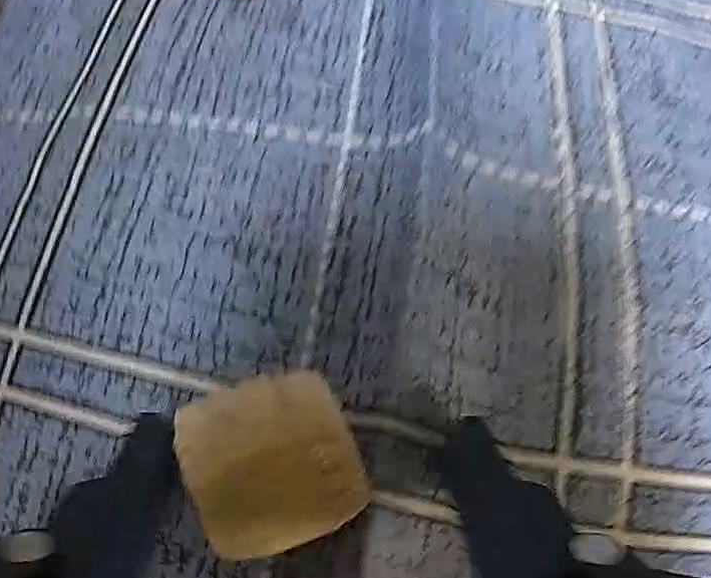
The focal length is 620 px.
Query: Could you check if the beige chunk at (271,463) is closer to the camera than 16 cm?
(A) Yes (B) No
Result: (A)
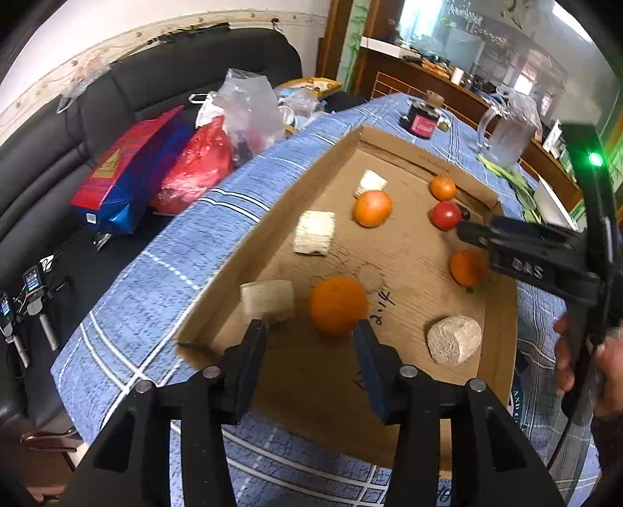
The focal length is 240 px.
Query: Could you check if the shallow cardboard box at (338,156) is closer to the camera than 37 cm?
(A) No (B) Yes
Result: (B)
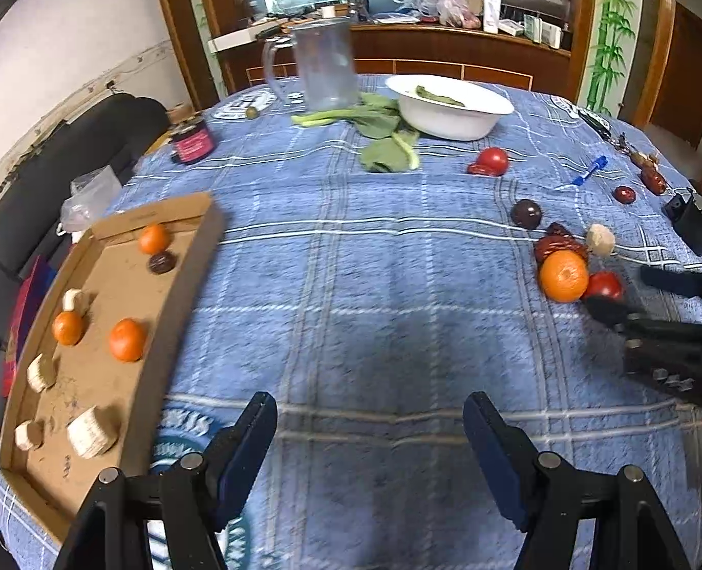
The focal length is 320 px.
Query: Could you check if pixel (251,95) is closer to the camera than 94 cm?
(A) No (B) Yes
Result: (B)
